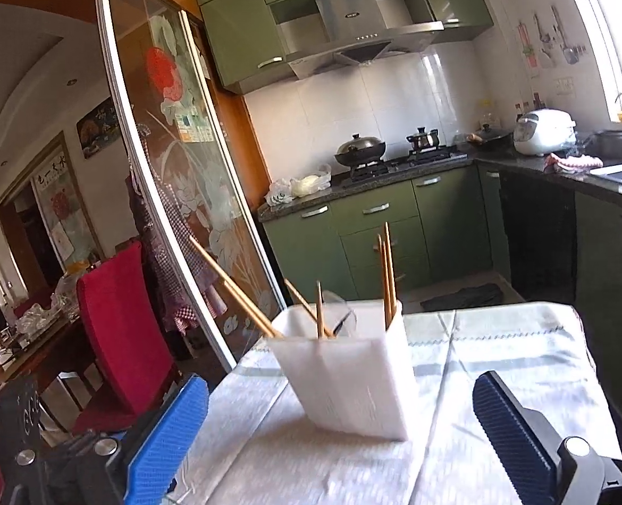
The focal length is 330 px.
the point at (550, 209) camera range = 0.98 m
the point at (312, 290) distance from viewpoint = 1.99 m
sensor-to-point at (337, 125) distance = 2.17 m
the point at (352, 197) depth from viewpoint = 1.78 m
